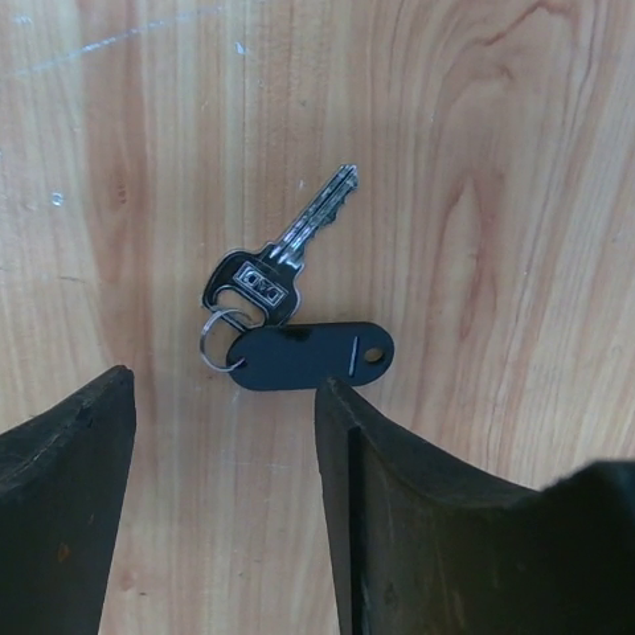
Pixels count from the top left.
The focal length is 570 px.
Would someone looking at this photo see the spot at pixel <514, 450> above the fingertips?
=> no
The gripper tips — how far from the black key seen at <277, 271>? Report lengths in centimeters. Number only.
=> 3.3
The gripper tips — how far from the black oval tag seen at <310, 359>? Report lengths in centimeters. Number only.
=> 2.8
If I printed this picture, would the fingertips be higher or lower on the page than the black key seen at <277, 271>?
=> lower
